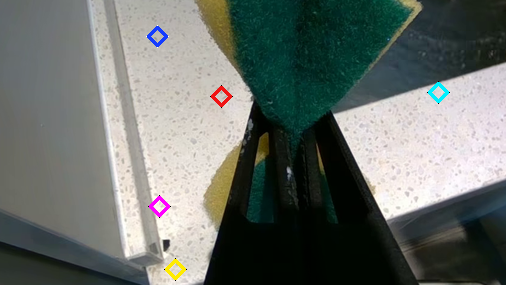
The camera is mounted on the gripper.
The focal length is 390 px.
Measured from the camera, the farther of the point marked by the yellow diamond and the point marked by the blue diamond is the point marked by the blue diamond.
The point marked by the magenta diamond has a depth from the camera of 0.312 meters.
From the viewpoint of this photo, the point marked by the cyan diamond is 0.343 meters away.
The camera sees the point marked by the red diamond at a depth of 0.350 meters.
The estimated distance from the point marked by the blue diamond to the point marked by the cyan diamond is 0.268 meters.
